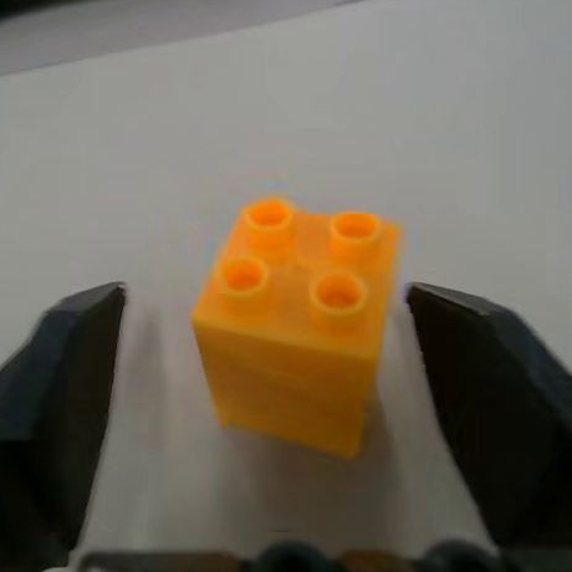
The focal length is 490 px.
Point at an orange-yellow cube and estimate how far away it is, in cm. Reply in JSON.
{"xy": [290, 313], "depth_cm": 8.5}
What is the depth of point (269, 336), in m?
0.084
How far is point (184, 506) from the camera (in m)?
0.095
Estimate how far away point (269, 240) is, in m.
0.092
